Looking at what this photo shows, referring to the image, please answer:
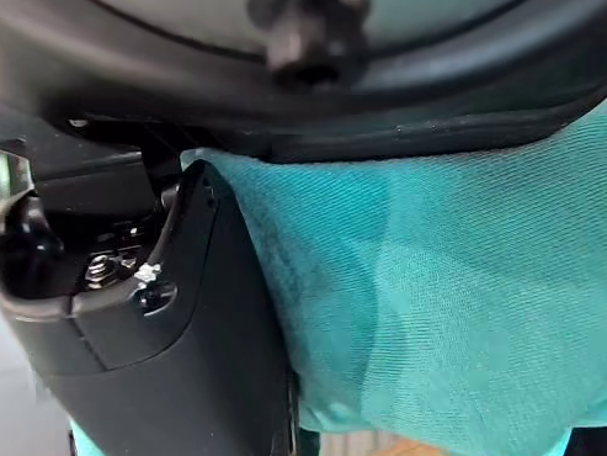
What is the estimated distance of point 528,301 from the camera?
0.081 m

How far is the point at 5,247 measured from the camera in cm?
6.1

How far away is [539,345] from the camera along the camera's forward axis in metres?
0.083

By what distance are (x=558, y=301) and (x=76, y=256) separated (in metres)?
0.096

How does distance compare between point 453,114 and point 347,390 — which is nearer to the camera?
point 453,114

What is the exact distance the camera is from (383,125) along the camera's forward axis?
0.213 feet

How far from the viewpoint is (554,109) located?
0.221ft

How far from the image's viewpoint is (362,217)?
0.080 metres

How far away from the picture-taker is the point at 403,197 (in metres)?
0.079

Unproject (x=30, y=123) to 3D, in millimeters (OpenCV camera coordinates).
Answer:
(-46, -18, 61)

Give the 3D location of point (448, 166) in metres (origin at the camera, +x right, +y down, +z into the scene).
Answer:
(0.029, -0.012, 0.077)

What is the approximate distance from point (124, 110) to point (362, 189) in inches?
1.84

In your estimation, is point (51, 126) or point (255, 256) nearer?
point (51, 126)

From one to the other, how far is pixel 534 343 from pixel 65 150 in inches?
3.95

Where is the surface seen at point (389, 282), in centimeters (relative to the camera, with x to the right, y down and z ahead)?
(1.9, 1.2, 8.4)

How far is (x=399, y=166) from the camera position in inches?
3.03

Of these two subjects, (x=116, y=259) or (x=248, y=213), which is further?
(x=248, y=213)

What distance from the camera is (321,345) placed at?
0.090m

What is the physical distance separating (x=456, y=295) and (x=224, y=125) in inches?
2.33
